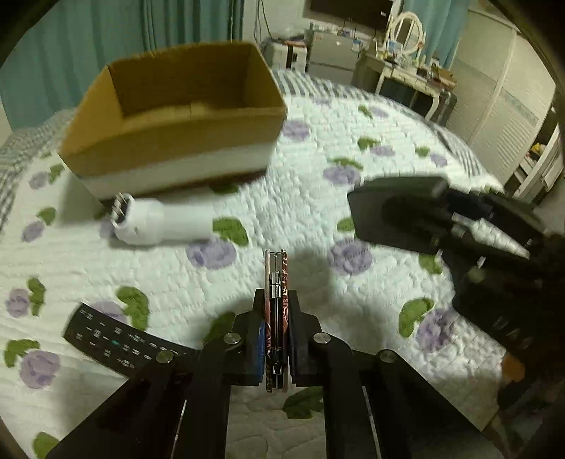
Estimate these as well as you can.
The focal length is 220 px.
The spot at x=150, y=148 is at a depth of 15.6 centimetres.
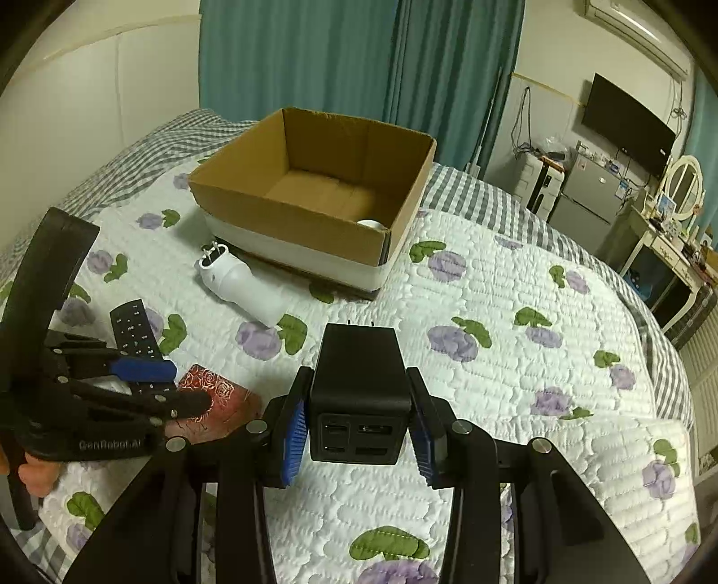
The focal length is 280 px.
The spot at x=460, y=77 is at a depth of 138.8 centimetres.
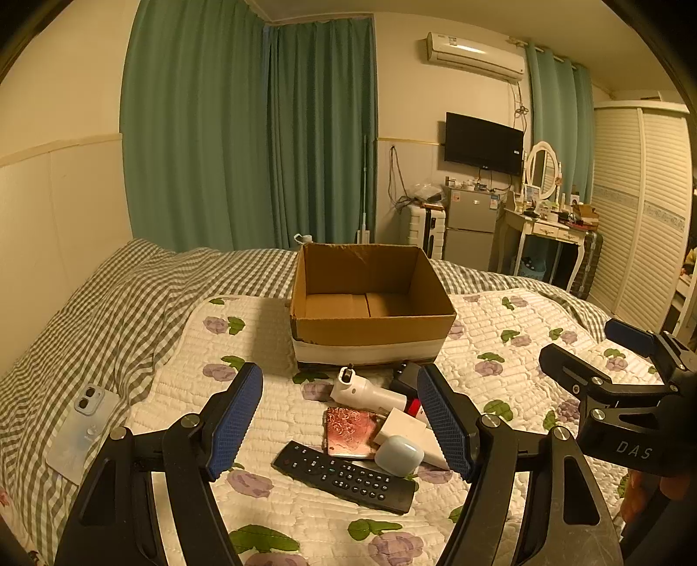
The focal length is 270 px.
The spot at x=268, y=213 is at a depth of 219.7 centimetres.
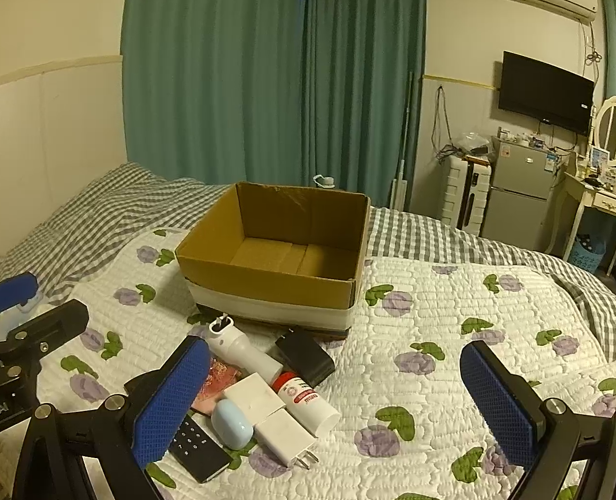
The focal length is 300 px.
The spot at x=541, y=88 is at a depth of 131.8 centimetres.
